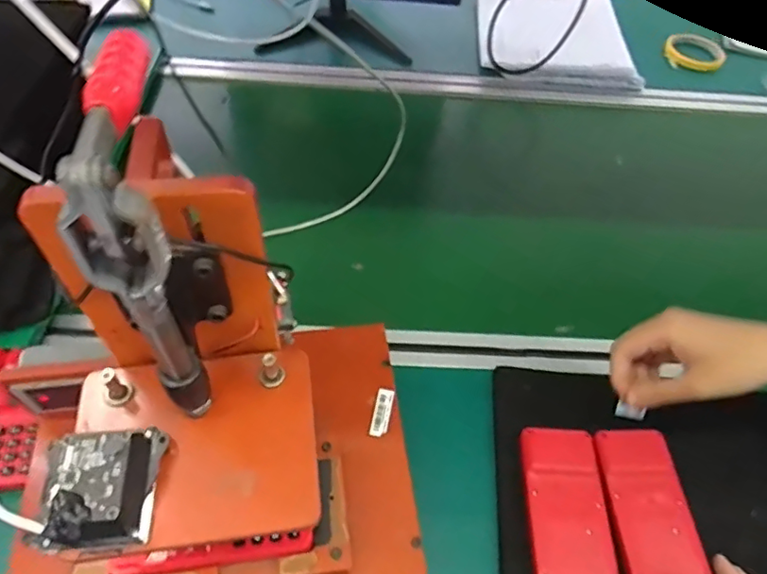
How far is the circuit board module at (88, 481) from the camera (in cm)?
29.0
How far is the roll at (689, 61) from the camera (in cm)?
92.0
